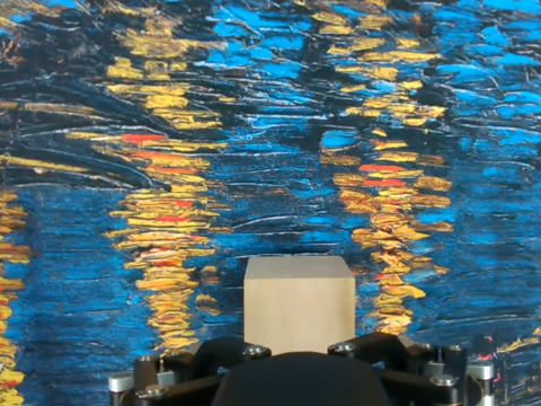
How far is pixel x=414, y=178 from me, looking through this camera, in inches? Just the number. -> 12
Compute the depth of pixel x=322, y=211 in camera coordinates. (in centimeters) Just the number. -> 32
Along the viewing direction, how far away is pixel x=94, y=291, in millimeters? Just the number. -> 323
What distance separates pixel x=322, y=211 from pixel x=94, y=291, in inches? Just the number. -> 6
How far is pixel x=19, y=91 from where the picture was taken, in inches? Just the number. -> 12
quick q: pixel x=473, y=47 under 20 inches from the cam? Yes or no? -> yes
